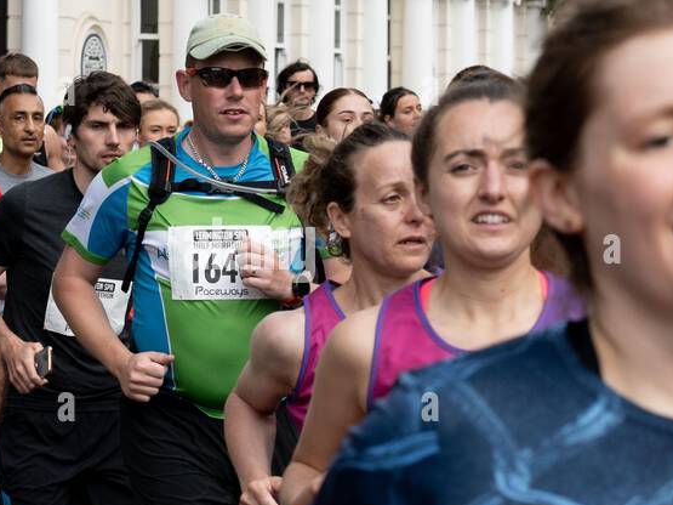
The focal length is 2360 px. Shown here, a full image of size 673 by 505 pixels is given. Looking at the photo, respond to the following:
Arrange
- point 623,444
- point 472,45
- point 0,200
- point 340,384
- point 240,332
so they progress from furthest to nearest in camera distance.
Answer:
point 472,45
point 0,200
point 240,332
point 340,384
point 623,444

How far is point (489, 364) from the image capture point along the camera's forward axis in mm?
2369

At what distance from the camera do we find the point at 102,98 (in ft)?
28.6

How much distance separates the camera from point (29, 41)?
26.0 m

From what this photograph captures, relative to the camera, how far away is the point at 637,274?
7.58 ft

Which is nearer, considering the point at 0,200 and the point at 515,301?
the point at 515,301

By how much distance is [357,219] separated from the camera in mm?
5403

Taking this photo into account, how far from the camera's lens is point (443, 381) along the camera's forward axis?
2.35 meters

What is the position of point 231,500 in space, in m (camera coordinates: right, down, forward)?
(-0.29, 0.69, 6.58)

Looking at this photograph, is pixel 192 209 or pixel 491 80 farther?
pixel 192 209

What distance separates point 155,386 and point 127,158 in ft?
2.79

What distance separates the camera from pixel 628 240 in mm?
2318

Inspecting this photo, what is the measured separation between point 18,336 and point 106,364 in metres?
2.00

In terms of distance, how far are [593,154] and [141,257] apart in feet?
14.7

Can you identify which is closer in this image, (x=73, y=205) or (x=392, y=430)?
(x=392, y=430)

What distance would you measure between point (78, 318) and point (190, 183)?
0.61 metres

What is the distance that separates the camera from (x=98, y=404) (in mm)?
8254

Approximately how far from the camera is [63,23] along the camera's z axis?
87.0 ft

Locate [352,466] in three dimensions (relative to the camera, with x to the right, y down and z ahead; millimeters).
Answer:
(16, 214, 2361)

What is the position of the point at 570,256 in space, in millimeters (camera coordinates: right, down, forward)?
(248, 5, 2523)

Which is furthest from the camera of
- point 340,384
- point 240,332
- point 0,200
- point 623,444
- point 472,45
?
point 472,45

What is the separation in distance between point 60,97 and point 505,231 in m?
22.5

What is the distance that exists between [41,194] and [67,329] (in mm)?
561
